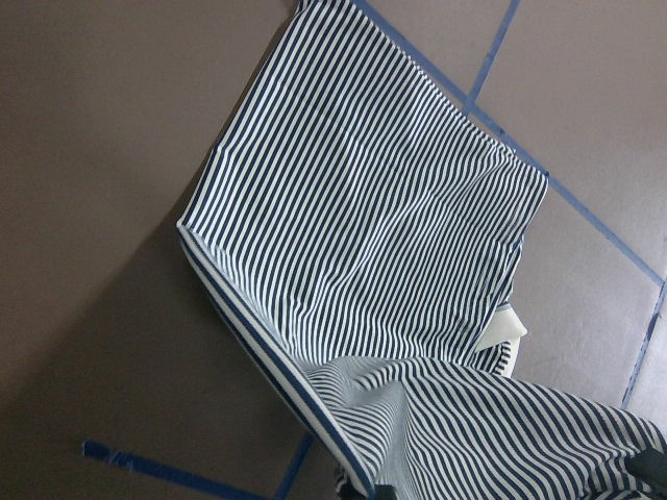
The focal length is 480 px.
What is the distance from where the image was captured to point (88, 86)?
323 millimetres

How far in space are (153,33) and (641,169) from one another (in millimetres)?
576

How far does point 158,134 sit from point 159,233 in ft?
0.231

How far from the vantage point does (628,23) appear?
58.2 cm

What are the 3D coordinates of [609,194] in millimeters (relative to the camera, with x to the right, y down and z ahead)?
(328, -70, 577)

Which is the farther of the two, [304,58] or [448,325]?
[448,325]

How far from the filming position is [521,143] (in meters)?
0.507

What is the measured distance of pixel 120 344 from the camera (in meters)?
0.338

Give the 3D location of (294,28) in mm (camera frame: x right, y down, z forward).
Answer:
(-31, -175, 377)

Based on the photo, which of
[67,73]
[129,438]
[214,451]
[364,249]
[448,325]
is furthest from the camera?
[448,325]

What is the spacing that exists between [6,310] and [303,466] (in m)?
0.251

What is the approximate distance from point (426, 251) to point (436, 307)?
53 mm

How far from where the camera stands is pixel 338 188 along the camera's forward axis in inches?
15.62

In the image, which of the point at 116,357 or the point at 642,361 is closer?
the point at 116,357

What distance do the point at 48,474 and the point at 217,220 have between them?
0.668ft

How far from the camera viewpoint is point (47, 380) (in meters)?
0.318

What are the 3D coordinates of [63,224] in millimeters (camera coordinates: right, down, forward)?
(-179, -19, 320)

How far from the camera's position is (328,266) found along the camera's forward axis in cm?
39.5

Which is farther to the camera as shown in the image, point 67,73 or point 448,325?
point 448,325

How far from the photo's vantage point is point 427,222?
442 mm

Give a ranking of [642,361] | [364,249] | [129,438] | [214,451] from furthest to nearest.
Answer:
1. [642,361]
2. [364,249]
3. [214,451]
4. [129,438]

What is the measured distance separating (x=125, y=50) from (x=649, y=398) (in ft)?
2.328

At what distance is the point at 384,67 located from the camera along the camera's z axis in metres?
0.400
